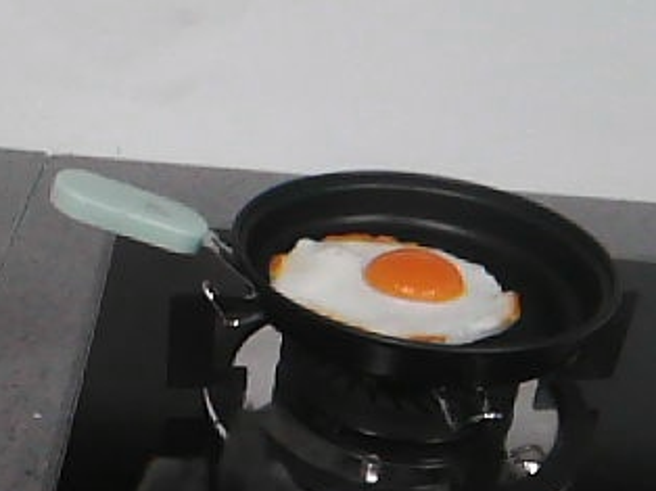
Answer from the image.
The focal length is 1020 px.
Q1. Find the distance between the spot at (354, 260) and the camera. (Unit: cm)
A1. 45.7 cm

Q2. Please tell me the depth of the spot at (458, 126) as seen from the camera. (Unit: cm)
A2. 72.5 cm

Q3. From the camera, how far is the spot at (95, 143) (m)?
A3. 0.711 m

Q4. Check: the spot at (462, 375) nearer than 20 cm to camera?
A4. no

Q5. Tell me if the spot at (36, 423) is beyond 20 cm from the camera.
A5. yes

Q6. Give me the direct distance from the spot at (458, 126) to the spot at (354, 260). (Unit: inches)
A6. 11.5 in

